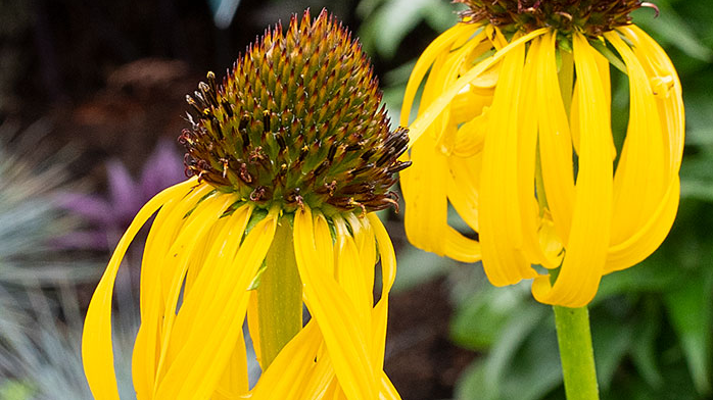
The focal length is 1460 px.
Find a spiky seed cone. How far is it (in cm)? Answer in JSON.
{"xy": [297, 125], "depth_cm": 21.0}
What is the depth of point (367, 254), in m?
0.202
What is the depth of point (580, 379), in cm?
21.6
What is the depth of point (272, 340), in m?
0.198
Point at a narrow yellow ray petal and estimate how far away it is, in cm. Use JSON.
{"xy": [104, 331], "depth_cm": 19.9}
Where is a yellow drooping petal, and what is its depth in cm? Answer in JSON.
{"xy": [586, 193], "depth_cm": 20.6}
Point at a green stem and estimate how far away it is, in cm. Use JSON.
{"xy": [279, 295], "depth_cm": 19.8}
